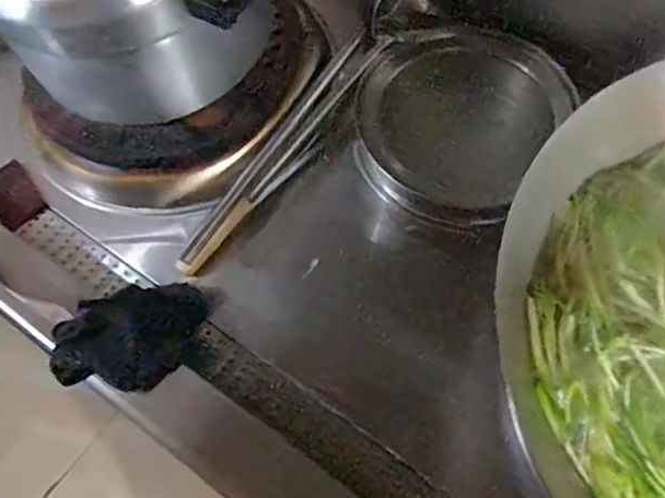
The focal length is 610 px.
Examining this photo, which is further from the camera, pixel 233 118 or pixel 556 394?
pixel 233 118

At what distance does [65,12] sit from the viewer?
0.68 metres

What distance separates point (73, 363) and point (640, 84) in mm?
676

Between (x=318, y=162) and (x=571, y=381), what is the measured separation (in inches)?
19.09

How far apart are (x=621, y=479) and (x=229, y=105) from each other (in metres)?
0.63

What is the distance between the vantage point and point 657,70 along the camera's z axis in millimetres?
592

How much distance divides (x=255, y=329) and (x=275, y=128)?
0.27 metres

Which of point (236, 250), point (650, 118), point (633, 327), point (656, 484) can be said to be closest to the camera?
point (656, 484)

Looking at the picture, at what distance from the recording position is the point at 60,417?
6.541 ft

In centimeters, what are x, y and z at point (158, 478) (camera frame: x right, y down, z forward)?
(-40.0, 52.2, 148.0)

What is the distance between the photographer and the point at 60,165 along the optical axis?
36.70 inches

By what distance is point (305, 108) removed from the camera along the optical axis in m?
0.86

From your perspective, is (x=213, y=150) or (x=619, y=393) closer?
(x=619, y=393)

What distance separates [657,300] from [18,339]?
5.410 ft

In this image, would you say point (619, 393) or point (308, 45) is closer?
point (619, 393)

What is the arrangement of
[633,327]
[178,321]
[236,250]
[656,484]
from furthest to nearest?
[236,250] → [178,321] → [633,327] → [656,484]

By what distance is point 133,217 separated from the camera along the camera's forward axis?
0.84 meters

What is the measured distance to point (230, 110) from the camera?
83.5cm

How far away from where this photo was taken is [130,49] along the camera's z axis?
2.448 feet

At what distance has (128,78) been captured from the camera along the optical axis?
789 millimetres

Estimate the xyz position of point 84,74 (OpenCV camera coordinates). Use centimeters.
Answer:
(-32.4, -23.1, 79.2)

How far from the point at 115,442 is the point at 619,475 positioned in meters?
1.19

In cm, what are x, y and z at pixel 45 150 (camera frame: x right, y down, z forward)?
(-43.5, -15.4, 93.1)
